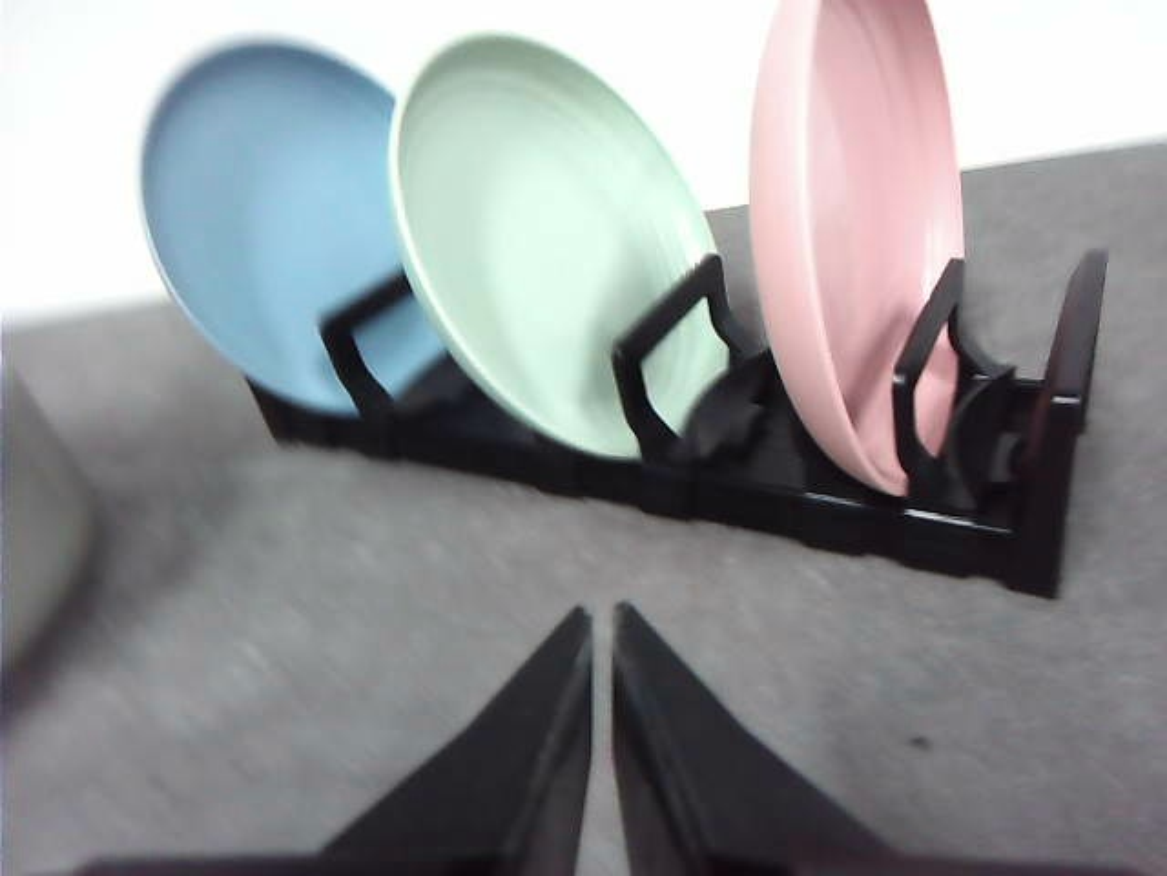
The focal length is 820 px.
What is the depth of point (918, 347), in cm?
29.7
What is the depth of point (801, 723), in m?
0.259
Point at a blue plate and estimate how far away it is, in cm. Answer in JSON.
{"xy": [258, 203], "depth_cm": 44.2}
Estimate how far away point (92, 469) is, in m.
0.485
